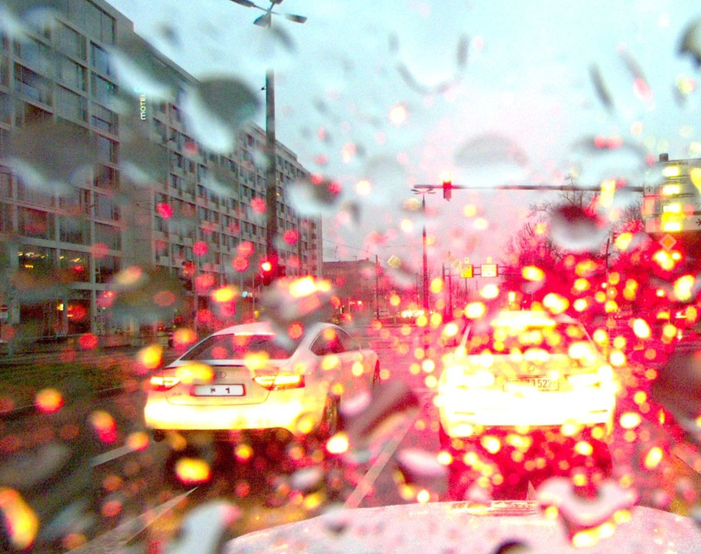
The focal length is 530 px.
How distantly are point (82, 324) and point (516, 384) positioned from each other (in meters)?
76.1

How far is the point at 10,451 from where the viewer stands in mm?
6968

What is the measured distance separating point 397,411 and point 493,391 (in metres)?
0.92

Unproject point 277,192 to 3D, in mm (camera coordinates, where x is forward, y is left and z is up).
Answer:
(20067, 2317, 2927)

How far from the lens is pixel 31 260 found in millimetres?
24744

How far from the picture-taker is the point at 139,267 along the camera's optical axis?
67253 millimetres

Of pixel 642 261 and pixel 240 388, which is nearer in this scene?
pixel 240 388

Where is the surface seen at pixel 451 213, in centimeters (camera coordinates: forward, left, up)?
(6799, -1353, 824)

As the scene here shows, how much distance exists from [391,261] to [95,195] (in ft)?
106

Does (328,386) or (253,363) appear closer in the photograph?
(253,363)

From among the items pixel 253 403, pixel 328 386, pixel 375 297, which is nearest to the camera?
pixel 253 403

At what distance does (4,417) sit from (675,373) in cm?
1164

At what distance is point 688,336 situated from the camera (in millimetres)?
21809

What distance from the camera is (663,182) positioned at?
47.3ft

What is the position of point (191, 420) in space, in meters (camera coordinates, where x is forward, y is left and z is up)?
(5.58, 1.44, -1.38)

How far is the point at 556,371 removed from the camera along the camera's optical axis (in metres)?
4.65

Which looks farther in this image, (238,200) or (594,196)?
(238,200)

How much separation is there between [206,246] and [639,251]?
68789 mm

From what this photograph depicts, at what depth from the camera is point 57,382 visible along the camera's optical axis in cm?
1381

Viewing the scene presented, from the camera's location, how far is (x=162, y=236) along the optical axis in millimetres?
69363

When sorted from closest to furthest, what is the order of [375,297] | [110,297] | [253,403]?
1. [253,403]
2. [375,297]
3. [110,297]

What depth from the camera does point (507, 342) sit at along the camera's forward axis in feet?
15.6

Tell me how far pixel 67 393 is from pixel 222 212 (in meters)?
74.2
